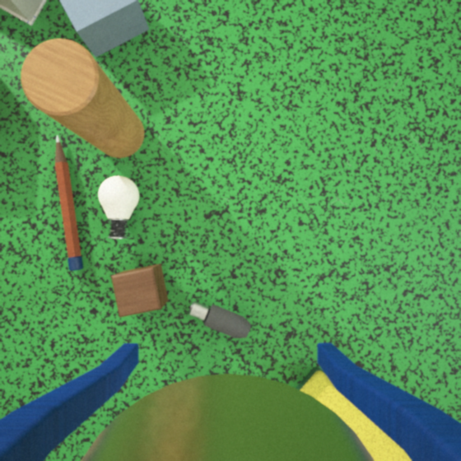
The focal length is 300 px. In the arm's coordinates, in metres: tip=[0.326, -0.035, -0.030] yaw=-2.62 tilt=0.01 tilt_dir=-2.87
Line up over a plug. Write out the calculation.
Plug: pixel (221, 319)
Spot straight below the gripper: (227, 324)
Offset right in the image ≈ -0.004 m
Offset up in the image ≈ 0.003 m
Image right, in the arm's axes = (cos(yaw), sin(yaw)) = (cos(-2.62), sin(-2.62)) = (-0.867, -0.498)
Image up, in the arm's axes = (-sin(yaw), cos(yaw)) = (0.498, -0.867)
Move = offset right × image right + offset up × image up = -0.004 × (-0.867, -0.498) + 0.003 × (0.498, -0.867) = (0.005, -0.001) m
Goal = tip + move = (0.326, -0.035) + (0.005, -0.001) = (0.331, -0.036) m
Length of the move = √(0.005² + (-0.001)²) = 0.005 m
Lined up to begin with (within 0.02 m)? 0.005 < 0.02, so yes
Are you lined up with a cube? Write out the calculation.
Cube: pixel (140, 290)
Spot straight below the gripper: (227, 324)
Offset right in the image ≈ -0.058 m
Offset up in the image ≈ 0.026 m
Image right, in the arm's axes = (cos(yaw), sin(yaw)) = (cos(-2.62), sin(-2.62)) = (-0.867, -0.498)
Image up, in the arm's axes = (-sin(yaw), cos(yaw)) = (0.498, -0.867)
Move = offset right × image right + offset up × image up = -0.058 × (-0.867, -0.498) + 0.026 × (0.498, -0.867) = (0.063, 0.006) m
Goal = tip + move = (0.326, -0.035) + (0.063, 0.006) = (0.389, -0.029) m
Length of the move = √(0.063² + 0.006²) = 0.063 m
Lined up (within 0.02 m)? 0.063 ≥ 0.02, so no
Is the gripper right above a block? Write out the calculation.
Block: pixel (105, 21)
Spot straight below the gripper: (227, 324)
Offset right in the image ≈ -0.083 m
Offset up in the image ≈ 0.205 m
Image right, in the arm's axes = (cos(yaw), sin(yaw)) = (cos(-2.62), sin(-2.62)) = (-0.867, -0.498)
Image up, in the arm's axes = (-sin(yaw), cos(yaw)) = (0.498, -0.867)
Move = offset right × image right + offset up × image up = -0.083 × (-0.867, -0.498) + 0.205 × (0.498, -0.867) = (0.174, -0.136) m
Goal = tip + move = (0.326, -0.035) + (0.174, -0.136) = (0.500, -0.171) m
Length of the move = √(0.174² + (-0.136)²) = 0.221 m
Lined up (within 0.02 m)? 0.221 ≥ 0.02, so no
